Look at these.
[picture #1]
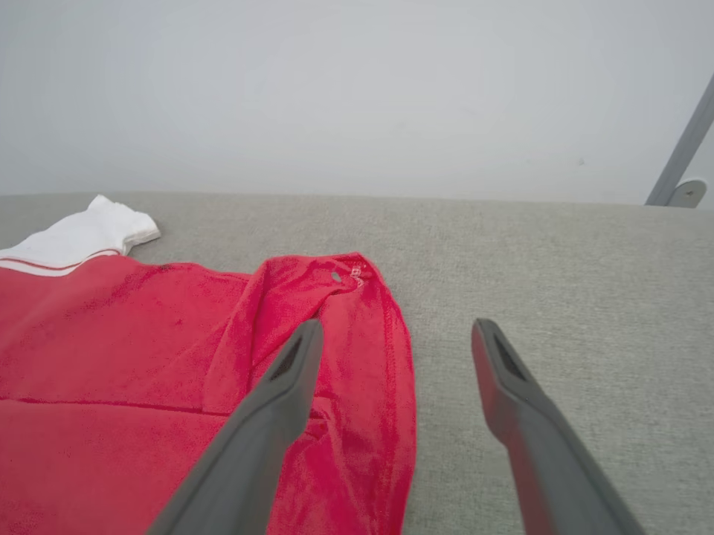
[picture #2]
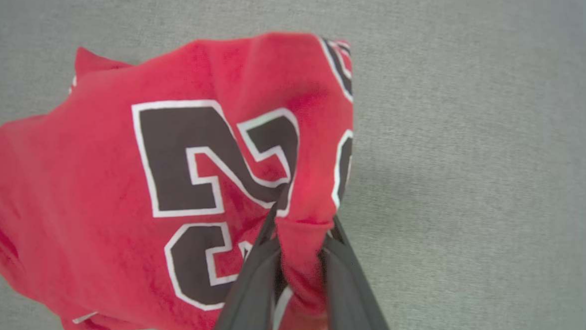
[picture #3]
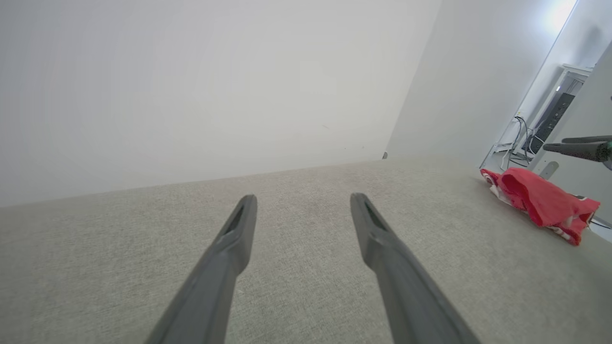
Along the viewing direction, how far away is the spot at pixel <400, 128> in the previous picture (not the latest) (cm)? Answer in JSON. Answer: {"result_cm": 18.8}
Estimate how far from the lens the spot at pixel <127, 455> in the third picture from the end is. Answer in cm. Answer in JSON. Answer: {"result_cm": 21.3}
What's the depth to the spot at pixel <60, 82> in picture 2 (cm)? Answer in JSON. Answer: {"result_cm": 17.8}
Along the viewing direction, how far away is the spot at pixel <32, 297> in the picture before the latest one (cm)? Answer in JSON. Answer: {"result_cm": 13.7}
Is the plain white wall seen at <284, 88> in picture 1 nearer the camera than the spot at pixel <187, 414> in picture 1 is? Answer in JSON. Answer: {"result": false}
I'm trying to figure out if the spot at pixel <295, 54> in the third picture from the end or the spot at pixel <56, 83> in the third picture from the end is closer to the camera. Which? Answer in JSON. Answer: {"result": "spot at pixel <295, 54> in the third picture from the end"}
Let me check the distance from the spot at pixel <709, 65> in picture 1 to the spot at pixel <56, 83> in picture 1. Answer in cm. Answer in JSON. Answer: {"result_cm": 80.2}
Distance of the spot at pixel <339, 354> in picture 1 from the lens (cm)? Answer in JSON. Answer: {"result_cm": 22.3}
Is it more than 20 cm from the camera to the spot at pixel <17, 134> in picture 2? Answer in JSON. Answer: {"result": false}
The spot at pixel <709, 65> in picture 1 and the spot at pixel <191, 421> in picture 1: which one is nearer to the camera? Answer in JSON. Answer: {"result": "spot at pixel <191, 421> in picture 1"}
